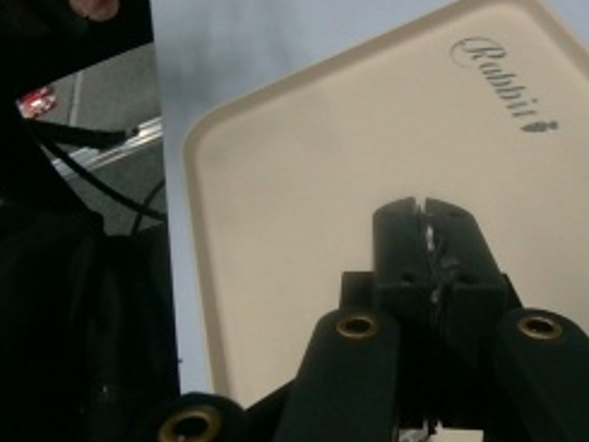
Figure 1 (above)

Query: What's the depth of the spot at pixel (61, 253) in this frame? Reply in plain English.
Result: From the lens, the spot at pixel (61, 253) is about 0.40 metres away.
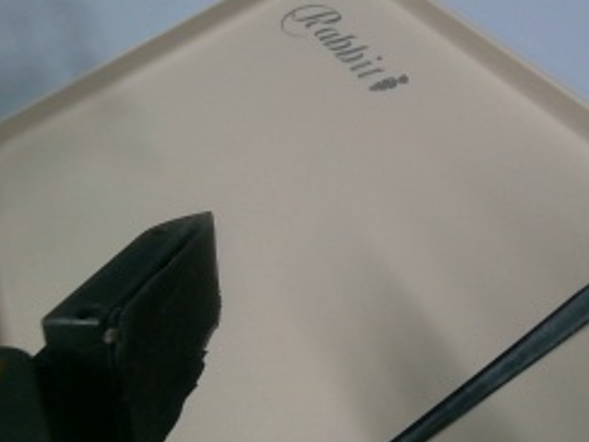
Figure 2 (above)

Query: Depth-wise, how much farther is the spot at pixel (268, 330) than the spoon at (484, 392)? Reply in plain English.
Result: Compared with the spoon at (484, 392), the spot at pixel (268, 330) is farther from the lens by 0.04 metres.
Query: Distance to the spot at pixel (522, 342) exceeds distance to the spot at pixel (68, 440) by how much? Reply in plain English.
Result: Behind the spot at pixel (68, 440), at a greater camera distance, sits the spot at pixel (522, 342), by 0.10 metres.
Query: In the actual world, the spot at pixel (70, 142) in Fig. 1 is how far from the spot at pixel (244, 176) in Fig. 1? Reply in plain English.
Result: The direct distance between the spot at pixel (70, 142) in Fig. 1 and the spot at pixel (244, 176) in Fig. 1 works out to 1.37 metres.
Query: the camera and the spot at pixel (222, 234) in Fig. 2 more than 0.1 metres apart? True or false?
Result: true
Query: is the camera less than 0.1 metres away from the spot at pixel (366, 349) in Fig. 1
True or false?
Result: true
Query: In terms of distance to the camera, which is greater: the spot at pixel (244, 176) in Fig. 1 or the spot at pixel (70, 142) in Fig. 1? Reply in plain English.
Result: For the spot at pixel (244, 176) in Fig. 1 versus the spot at pixel (70, 142) in Fig. 1, the deeper object is the spot at pixel (70, 142) in Fig. 1.
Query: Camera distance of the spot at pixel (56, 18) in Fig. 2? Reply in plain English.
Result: Relative to the camera, the spot at pixel (56, 18) in Fig. 2 sits at a depth of 0.40 metres.
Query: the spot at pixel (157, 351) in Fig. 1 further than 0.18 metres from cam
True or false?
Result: true
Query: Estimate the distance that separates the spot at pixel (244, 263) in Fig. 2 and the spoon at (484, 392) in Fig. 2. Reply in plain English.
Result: Taking depth into account, the spot at pixel (244, 263) in Fig. 2 and the spoon at (484, 392) in Fig. 2 are 0.11 metres apart.
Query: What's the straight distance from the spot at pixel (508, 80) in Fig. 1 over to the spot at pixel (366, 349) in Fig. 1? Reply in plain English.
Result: distance from the spot at pixel (508, 80) in Fig. 1 to the spot at pixel (366, 349) in Fig. 1 is roughly 0.30 metres
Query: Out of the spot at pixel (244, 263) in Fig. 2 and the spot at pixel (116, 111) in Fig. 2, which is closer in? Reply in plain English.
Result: Between the spot at pixel (244, 263) in Fig. 2 and the spot at pixel (116, 111) in Fig. 2, the one more in the foreground is the spot at pixel (244, 263) in Fig. 2.
